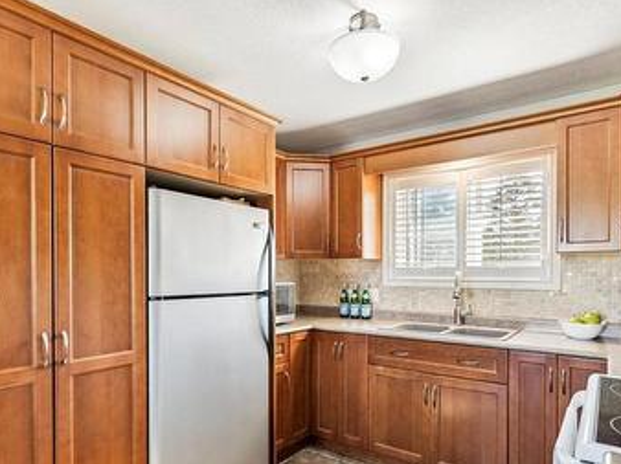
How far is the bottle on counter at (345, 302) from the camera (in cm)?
339.6
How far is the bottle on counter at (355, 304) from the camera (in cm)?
335.0
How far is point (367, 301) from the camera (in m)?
3.320
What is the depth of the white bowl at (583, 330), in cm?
232.6
